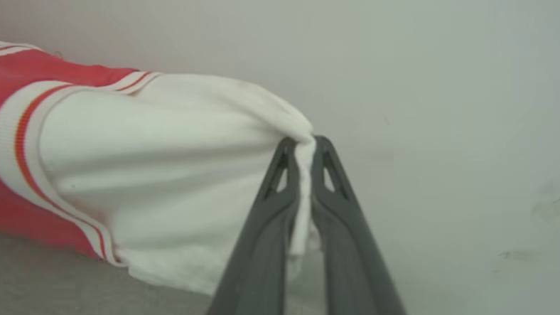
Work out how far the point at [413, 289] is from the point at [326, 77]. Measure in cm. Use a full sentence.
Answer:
The straight-line distance between the point at [413, 289] and the point at [326, 77] is 32.6 cm.
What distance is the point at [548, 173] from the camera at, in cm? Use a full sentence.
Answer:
The z-distance from the camera to the point at [548, 173] is 31.5 cm.
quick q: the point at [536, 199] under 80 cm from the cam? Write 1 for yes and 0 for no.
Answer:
1
